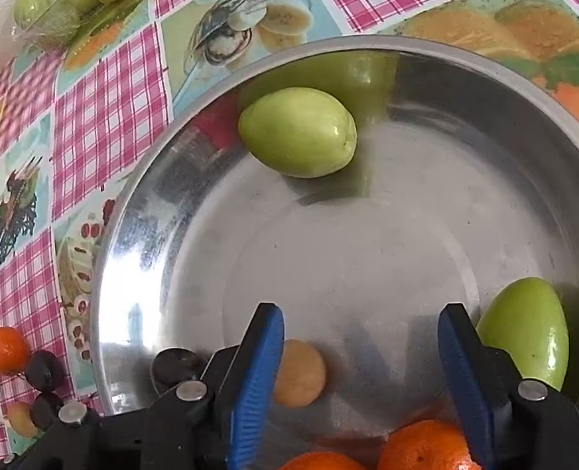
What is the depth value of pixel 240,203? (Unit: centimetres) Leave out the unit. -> 19.9
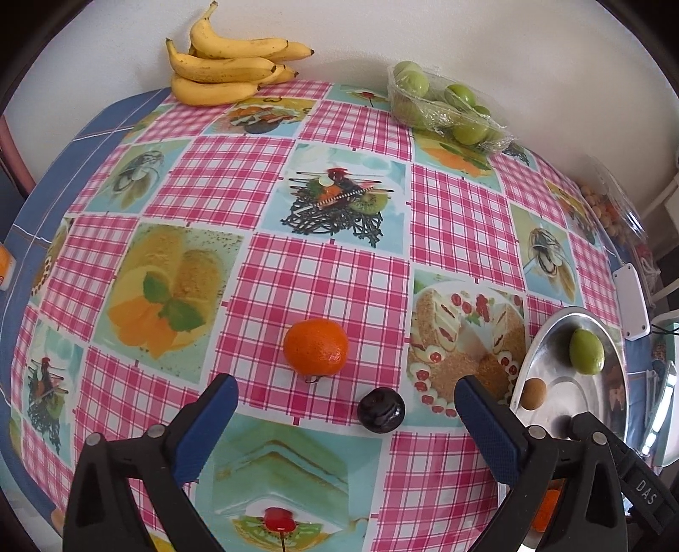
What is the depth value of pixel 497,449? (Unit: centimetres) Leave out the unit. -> 6.7
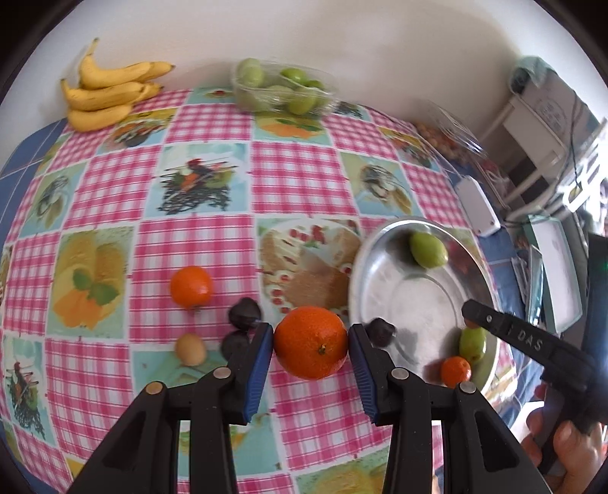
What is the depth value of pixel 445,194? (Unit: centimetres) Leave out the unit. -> 35.6
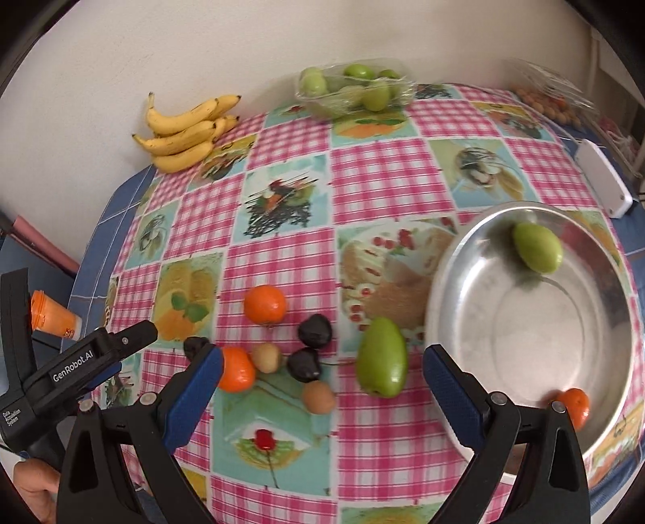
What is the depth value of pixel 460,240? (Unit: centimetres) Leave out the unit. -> 16.3
